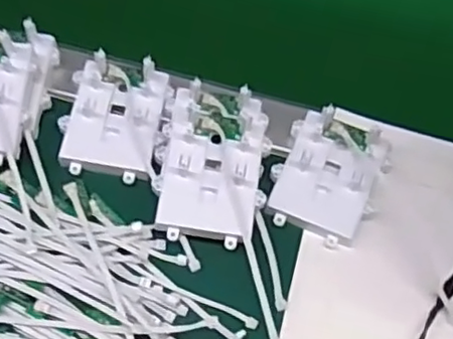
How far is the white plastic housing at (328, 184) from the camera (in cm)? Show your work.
Endpoints: (352, 115), (304, 228)
Real size: about 8.1 cm
Apparent size = sqrt((352 - 304)^2 + (228 - 115)^2) = 123 px
Focal length: about 650 px
Depth = focal length * real size / apparent size = 650 * 8.1 / 123 = 42.8 cm
